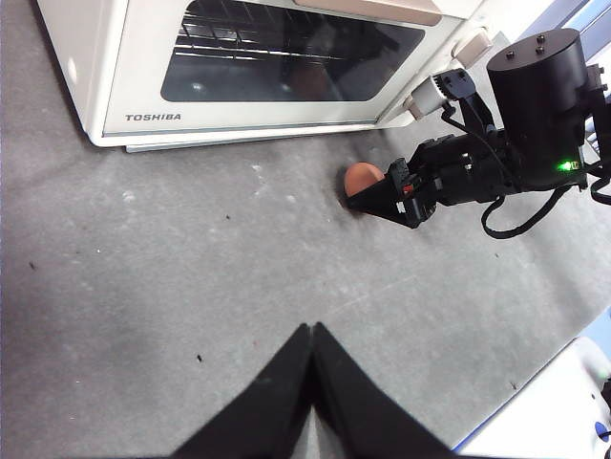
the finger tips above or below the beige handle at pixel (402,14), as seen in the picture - below
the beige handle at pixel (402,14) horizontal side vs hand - right
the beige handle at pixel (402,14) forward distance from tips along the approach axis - 22.0 cm
